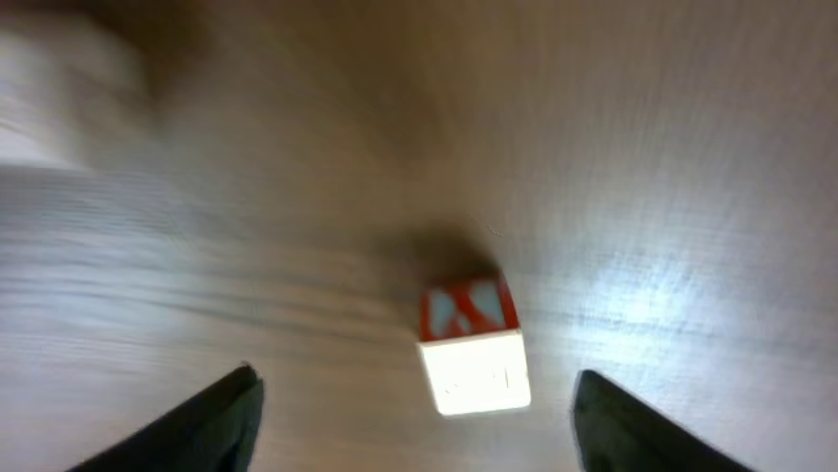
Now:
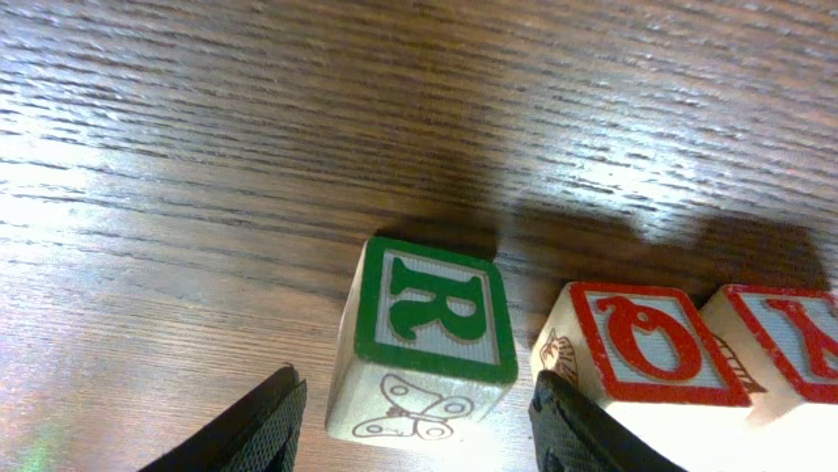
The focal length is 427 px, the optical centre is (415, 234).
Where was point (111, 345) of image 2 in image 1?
[92, 367]
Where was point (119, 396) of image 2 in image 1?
[100, 415]
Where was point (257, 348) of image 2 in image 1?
[181, 362]
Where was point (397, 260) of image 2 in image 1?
moved
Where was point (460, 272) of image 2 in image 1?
moved
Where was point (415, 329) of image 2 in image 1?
moved
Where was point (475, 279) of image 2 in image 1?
moved
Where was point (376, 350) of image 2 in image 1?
moved
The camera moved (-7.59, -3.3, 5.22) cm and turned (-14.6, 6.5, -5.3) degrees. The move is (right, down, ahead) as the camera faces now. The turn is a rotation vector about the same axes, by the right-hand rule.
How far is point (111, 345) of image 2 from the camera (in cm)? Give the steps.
In image 1: (92, 367)
Lens distortion: small
Corrected for the turn = (92, 367) rotated by (14.6, -6.5, 5.3) degrees = (17, 228)
Disparity in y = 228 − 345 = -117 px
Pixels from centre = 228 − 234 = -6 px
Depth = (focal length × move down − pixels from centre × move ahead) ÷ disparity = (427 × (-3.3) − (-6) × 5.22) ÷ (-117) = (-1409.1 − (-31.32)) ÷ (-117) = -1377.78 ÷ (-117) = 11.8 cm
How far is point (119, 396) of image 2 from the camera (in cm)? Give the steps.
In image 1: (100, 415)
Lens distortion: small
Corrected for the turn = (100, 415) rotated by (14.6, -6.5, 5.3) degrees = (32, 276)
Disparity in y = 276 − 396 = -120 px
Pixels from centre = 276 − 234 = 42 px
Depth = (focal length × move down − pixels from centre × move ahead) ÷ disparity = (427 × (-3.3) − 42 × 5.22) ÷ (-120) = (-1409.1 − 219.24) ÷ (-120) = -1628.34 ÷ (-120) = 13.6 cm
